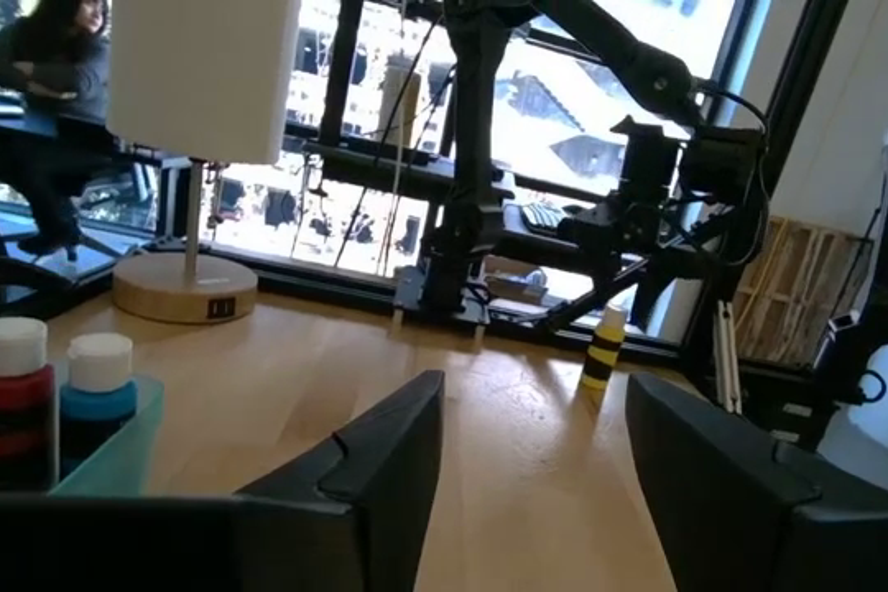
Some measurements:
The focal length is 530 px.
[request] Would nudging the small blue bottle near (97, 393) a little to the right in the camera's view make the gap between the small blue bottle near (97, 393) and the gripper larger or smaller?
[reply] smaller
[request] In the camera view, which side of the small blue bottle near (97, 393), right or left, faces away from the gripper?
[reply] left
